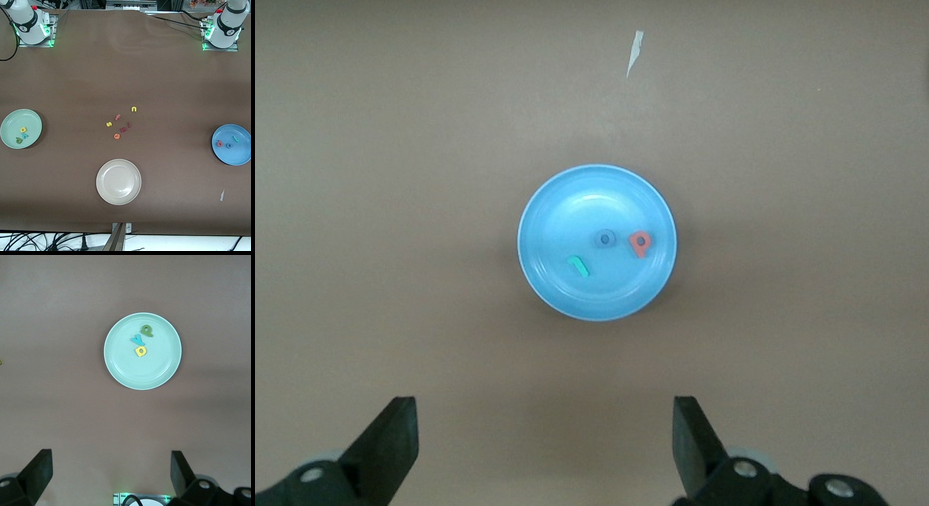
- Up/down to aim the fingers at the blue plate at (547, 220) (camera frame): Up
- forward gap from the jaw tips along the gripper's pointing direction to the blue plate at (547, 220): 39.8 cm
